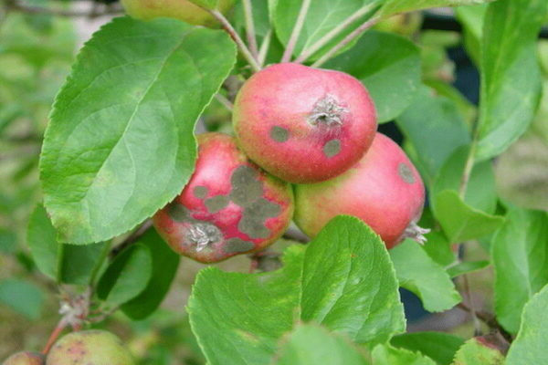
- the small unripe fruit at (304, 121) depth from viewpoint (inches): 10.6
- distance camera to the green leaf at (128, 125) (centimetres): 28.5
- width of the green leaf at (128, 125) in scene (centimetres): 4.3
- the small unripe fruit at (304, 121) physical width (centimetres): 3.9
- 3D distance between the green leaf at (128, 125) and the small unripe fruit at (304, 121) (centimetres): 5.2
